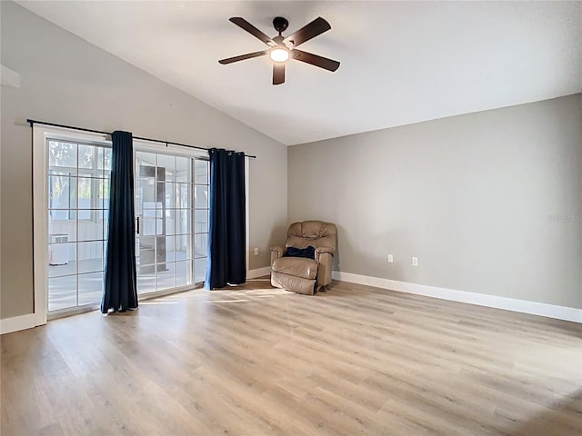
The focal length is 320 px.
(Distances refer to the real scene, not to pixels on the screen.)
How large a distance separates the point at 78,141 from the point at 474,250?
5069 millimetres

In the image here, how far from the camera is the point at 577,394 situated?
2145mm

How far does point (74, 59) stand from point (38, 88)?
0.54 meters

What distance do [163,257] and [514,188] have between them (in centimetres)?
474

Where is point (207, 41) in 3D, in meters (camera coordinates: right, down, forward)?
(-0.88, -1.86, 3.32)

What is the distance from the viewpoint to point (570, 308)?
3.48 metres

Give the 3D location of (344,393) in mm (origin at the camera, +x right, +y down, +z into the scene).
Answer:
(362, 1197, 2146)

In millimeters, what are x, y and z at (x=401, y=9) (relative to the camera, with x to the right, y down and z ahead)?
(881, -1664, 2516)

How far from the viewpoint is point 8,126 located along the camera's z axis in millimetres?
3174

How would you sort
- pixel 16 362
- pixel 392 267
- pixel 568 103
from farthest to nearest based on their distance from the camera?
1. pixel 392 267
2. pixel 568 103
3. pixel 16 362

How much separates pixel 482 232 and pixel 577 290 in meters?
1.08

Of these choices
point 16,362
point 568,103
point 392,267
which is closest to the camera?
point 16,362

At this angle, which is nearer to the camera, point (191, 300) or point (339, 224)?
point (191, 300)

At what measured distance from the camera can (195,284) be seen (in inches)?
195

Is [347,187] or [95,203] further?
[347,187]

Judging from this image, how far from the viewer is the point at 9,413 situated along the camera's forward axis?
193 centimetres

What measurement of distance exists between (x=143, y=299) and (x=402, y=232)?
3809mm

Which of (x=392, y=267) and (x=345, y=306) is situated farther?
(x=392, y=267)

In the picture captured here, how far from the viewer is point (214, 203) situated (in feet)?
15.9

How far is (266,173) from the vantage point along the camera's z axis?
5793mm

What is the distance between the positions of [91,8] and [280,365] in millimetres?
3803

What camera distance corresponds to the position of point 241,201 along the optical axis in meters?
5.19

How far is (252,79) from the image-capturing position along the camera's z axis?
12.9 feet
